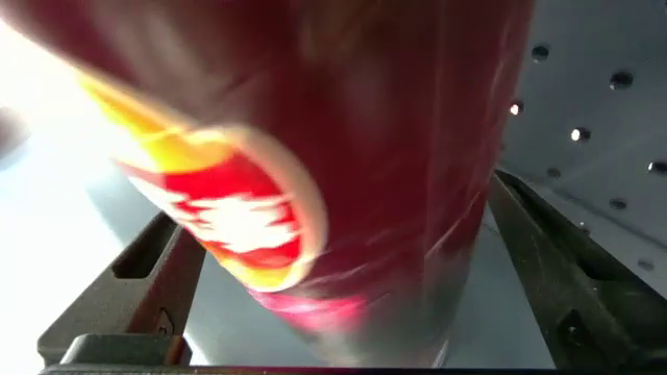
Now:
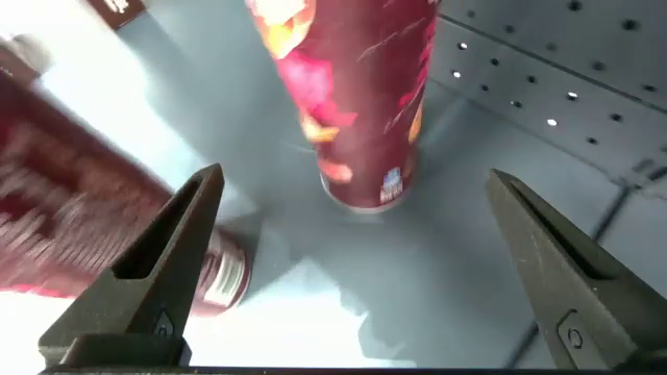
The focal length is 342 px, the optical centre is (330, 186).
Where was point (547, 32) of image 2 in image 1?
[614, 186]
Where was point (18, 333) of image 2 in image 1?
out of view
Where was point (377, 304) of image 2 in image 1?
out of view
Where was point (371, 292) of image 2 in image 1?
out of view
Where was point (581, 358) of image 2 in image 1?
on the gripper
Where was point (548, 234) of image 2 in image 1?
on the gripper
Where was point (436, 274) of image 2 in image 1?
out of view
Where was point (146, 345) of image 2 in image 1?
on the gripper
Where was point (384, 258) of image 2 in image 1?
out of view
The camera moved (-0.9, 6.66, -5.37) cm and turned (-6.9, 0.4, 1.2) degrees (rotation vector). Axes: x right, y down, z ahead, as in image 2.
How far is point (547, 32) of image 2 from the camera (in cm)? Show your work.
Same point in image 1: (614, 186)
Lens distortion: small
Without the rotation = (614, 186) rotated by (6.9, -0.4, -1.2) degrees = (612, 139)
Disparity in y = 139 - 32 = 107 px
Pixels from centre = 139 - 186 = -47 px
Depth = (focal length · move down - pixels from centre · move ahead) / disparity = (342 · 6.66 - (-47) · (-5.37)) / 107 = (2277.72 - 252.39) / 107 = 2025.33 / 107 = 18.9 cm
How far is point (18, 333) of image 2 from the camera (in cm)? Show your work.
Same point in image 1: out of view, so can't triangulate
Depth ≈ 25.6 cm
